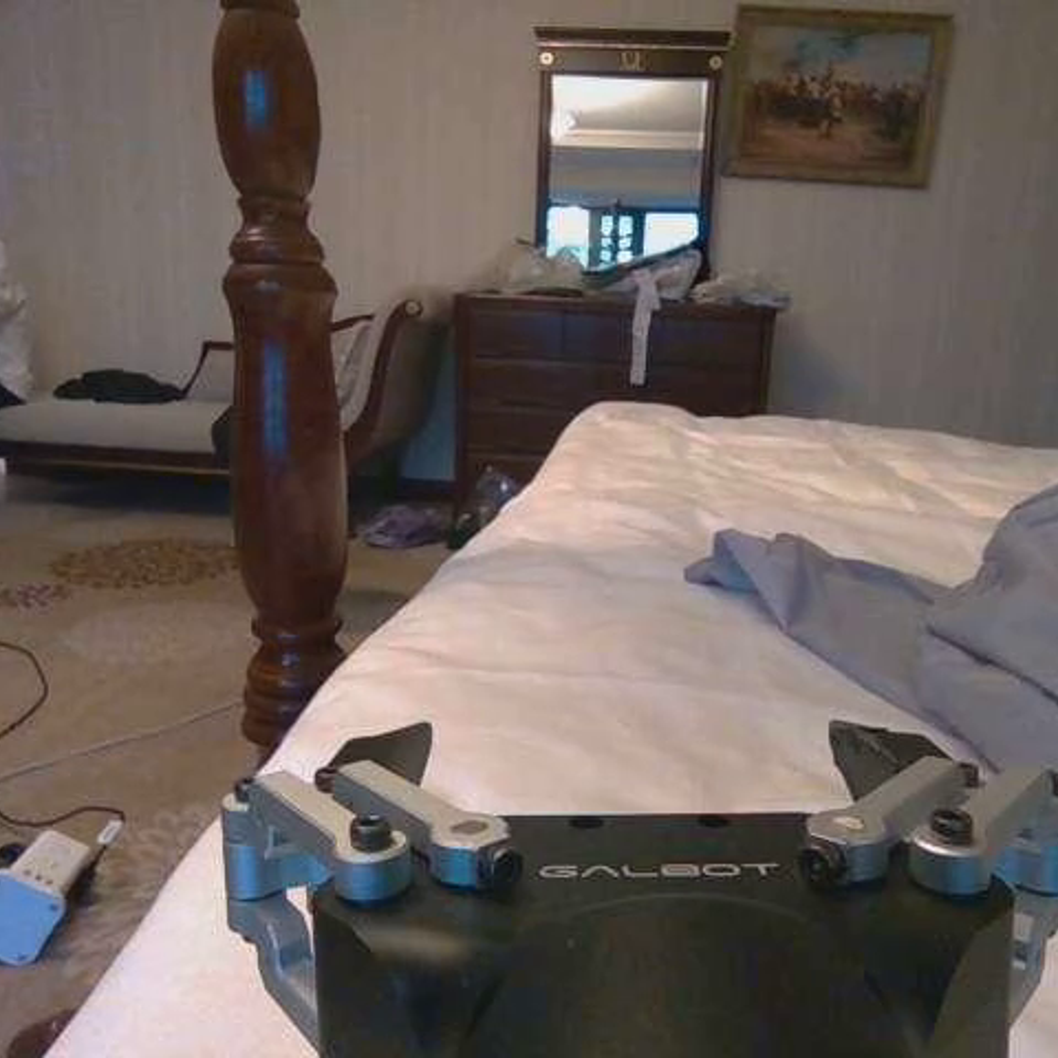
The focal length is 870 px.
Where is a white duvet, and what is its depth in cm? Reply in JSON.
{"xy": [585, 682], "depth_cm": 41.6}
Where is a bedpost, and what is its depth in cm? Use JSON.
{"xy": [289, 474], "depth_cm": 72.5}
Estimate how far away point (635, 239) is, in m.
3.503
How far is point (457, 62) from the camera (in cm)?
342.4
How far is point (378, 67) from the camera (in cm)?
345.1
